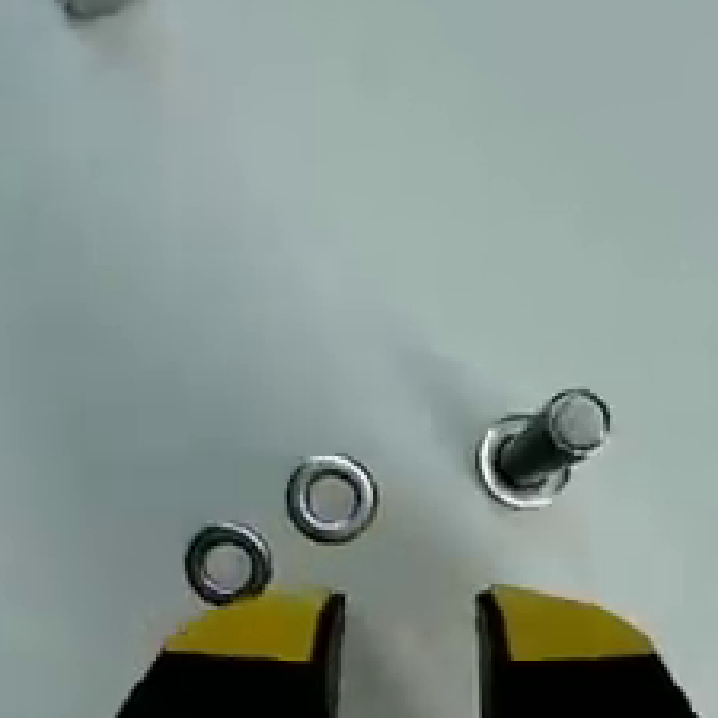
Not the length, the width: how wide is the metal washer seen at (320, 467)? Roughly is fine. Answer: It measures about 2cm.
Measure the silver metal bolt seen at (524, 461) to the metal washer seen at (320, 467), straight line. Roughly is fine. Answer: ~5cm
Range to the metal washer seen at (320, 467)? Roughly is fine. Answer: It's roughly 15cm from the lens.
